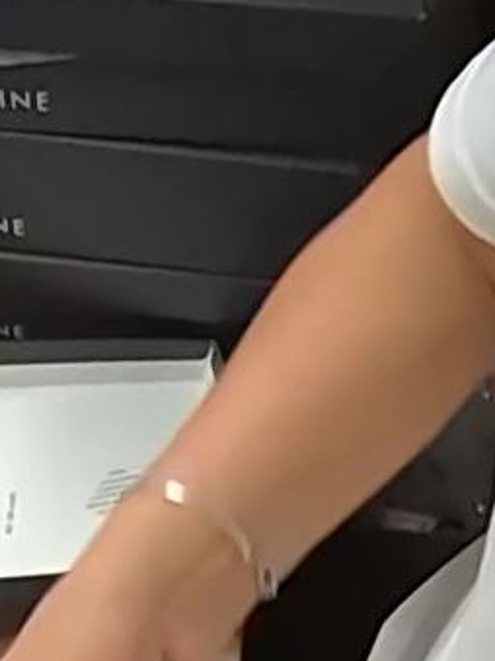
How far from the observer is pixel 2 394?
0.723m

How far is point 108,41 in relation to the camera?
1.979ft

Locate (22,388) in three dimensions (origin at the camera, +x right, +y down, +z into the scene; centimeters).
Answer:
(-15.2, 3.9, 72.7)

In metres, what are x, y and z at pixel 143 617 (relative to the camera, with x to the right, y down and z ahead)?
(-0.031, 0.086, 0.322)

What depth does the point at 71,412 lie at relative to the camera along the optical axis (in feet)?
2.427

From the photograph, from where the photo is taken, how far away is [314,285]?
0.415m

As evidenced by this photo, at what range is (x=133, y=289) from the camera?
2.366 ft

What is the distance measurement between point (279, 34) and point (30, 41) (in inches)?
5.45

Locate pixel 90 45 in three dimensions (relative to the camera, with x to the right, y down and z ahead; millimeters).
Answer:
(-88, -158, 605)

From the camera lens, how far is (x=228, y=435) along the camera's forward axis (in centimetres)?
38.6

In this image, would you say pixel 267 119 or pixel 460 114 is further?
pixel 267 119

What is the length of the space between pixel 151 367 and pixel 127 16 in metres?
0.247

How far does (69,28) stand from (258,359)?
0.280 meters

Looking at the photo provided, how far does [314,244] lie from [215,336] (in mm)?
319

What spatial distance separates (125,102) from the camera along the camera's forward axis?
0.625m

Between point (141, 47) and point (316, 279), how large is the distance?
0.818ft

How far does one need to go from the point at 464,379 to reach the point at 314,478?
0.235ft

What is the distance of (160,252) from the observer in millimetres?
695

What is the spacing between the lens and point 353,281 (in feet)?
1.347

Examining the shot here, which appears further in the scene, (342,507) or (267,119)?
(267,119)
